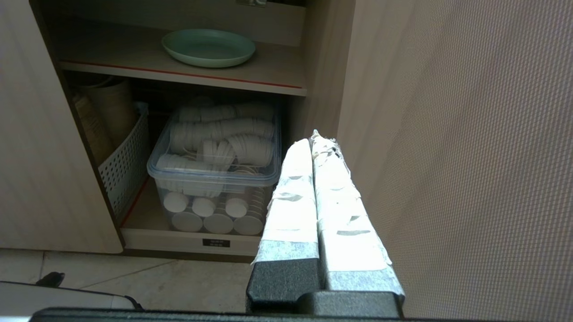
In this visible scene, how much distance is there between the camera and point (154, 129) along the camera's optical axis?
3.084ft

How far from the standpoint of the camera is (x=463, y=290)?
0.534ft

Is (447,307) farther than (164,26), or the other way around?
(164,26)

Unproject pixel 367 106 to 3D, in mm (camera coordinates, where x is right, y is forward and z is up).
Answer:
(78, 286, 55)

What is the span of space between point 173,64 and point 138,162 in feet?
1.227

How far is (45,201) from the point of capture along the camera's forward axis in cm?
60.0

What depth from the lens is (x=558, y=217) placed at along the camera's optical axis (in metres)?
0.117

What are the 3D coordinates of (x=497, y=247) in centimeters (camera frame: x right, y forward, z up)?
(10.4, 14.3, -4.3)

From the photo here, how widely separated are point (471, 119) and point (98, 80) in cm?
82.4

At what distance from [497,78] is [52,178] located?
27.91 inches

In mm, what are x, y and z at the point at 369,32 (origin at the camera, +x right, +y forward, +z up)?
(80, 283, 127)

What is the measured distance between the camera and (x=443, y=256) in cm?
17.9

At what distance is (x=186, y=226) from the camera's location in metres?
0.756

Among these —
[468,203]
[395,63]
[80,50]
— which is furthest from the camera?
[80,50]

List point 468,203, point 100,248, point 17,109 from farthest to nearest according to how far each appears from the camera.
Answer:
point 100,248, point 17,109, point 468,203

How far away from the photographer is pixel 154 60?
592 mm

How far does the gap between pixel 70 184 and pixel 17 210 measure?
16.6 cm

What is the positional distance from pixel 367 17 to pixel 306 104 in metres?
0.282

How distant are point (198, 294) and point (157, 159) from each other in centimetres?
35.7

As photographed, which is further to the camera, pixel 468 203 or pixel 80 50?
pixel 80 50

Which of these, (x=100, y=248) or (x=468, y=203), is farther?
(x=100, y=248)

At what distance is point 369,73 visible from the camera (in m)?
0.283

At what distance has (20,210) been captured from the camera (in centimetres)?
61.5
